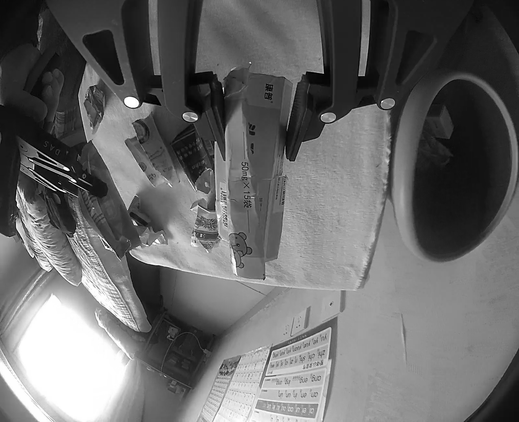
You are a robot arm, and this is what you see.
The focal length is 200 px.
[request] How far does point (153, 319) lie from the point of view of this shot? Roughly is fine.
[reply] About 1703 millimeters.
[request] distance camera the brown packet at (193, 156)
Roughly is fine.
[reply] About 233 millimeters.
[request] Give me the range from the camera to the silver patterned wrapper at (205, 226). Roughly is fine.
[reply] About 250 millimeters.
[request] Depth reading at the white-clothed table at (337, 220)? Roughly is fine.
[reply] About 241 millimeters.
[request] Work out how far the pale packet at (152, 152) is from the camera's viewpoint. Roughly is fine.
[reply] About 231 millimeters.
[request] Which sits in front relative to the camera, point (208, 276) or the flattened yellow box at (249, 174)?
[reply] The flattened yellow box at (249, 174).
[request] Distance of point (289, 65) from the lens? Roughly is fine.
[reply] About 167 millimeters.
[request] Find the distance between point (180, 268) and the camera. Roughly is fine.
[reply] About 397 millimeters.
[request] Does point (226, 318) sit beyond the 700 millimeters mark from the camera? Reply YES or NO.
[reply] YES.
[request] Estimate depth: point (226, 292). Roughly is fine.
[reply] About 1242 millimeters.
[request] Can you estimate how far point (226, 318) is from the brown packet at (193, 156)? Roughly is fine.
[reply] About 1619 millimeters.
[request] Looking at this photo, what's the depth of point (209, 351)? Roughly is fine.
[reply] About 1640 millimeters.
